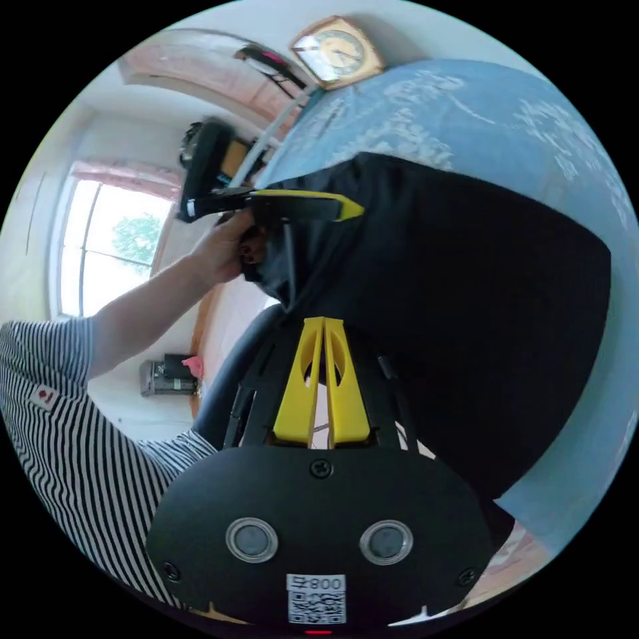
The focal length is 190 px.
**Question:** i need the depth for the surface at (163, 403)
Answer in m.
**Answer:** 3.319 meters

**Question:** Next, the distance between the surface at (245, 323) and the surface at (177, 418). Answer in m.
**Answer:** 3.351 meters

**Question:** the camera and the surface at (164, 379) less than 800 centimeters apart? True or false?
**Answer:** True

